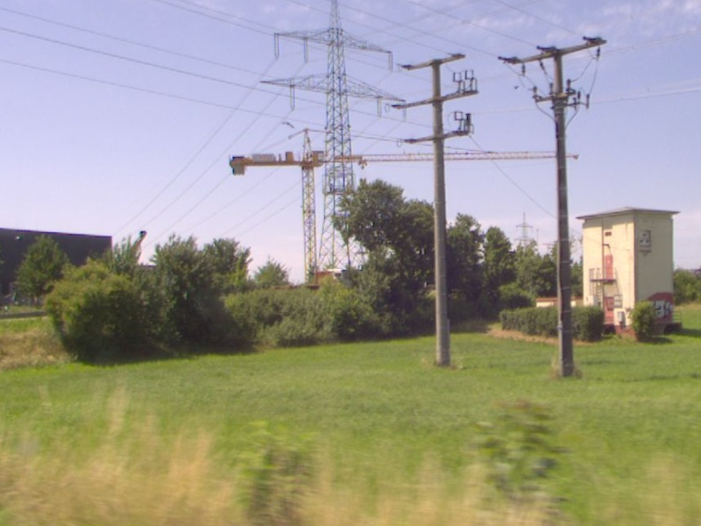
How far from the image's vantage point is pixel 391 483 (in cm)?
1421

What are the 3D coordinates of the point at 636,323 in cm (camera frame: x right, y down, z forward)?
(2304, 466, 6690)

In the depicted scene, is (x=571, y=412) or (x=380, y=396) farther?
(x=380, y=396)

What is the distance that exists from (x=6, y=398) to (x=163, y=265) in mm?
35256

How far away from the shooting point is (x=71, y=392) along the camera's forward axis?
34.0 meters

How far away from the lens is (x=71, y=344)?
59.2 meters

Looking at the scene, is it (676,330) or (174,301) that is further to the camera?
(676,330)

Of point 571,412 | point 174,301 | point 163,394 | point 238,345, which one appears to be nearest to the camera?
point 571,412

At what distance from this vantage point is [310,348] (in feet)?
220

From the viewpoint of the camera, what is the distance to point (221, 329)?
222ft

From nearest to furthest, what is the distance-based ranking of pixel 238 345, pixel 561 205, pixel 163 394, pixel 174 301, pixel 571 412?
pixel 571 412 < pixel 163 394 < pixel 561 205 < pixel 174 301 < pixel 238 345

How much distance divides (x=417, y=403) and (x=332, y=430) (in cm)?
513

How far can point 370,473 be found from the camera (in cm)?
1517

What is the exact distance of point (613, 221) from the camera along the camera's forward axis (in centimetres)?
7223

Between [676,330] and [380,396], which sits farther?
[676,330]

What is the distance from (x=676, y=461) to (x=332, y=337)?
60258 mm

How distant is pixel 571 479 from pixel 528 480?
29.3 inches

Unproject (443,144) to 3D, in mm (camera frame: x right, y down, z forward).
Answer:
(5402, -6467, 49107)

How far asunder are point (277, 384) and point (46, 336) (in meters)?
29.6

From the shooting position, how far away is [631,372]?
3953 centimetres

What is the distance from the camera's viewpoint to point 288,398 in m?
28.8

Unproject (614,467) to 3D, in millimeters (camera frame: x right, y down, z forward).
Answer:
(4813, 3573, 15042)

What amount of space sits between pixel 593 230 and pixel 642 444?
59867 mm
